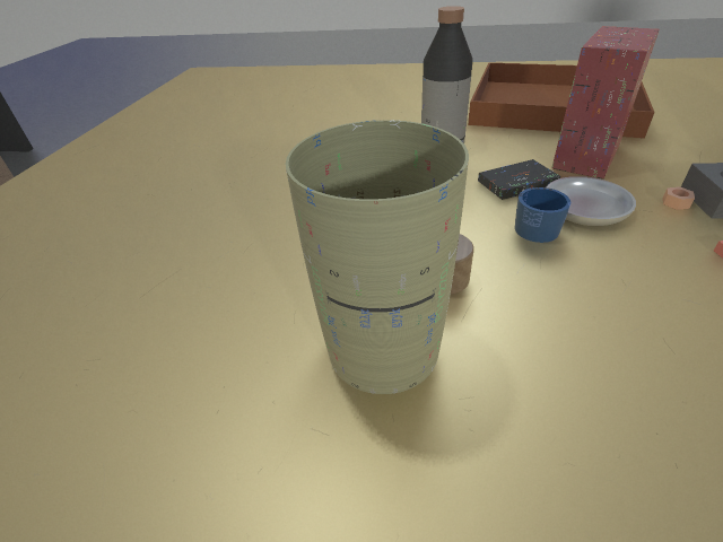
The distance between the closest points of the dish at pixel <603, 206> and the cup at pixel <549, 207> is 0.3 in.
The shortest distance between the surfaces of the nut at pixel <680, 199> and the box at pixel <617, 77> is 2.7 in.
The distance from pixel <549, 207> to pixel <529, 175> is 3.3 in.
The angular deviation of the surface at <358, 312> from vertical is 2 degrees.
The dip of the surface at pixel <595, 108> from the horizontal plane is 90 degrees.
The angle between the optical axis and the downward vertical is 50 degrees.
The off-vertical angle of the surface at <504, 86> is 88 degrees.
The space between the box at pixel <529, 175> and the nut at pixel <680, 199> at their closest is 4.4 in.
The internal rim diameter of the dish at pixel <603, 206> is 3.5 in.
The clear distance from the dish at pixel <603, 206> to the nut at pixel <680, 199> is 1.6 in.
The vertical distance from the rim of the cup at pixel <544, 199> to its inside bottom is 1.4 in.
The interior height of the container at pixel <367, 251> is 6.6 in.
